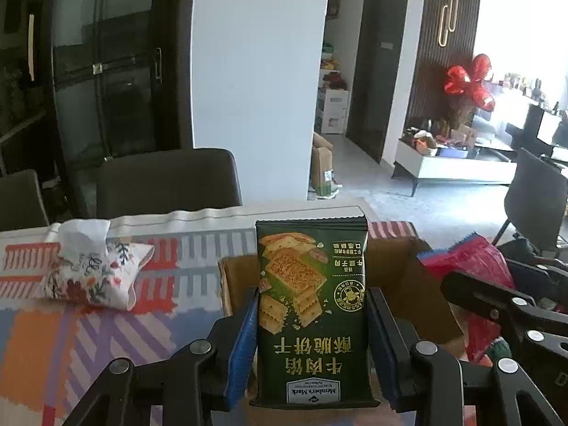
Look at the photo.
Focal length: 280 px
Between the dark green cracker packet at [312, 332] and the red packet at [473, 255], the nearer to the camera turns out to be the dark green cracker packet.
To fit around the dark green cracker packet at [312, 332], the fingers should spread 1.6 inches.
Relative to the camera, the floral tissue pouch sits at a depth of 13.0 inches.
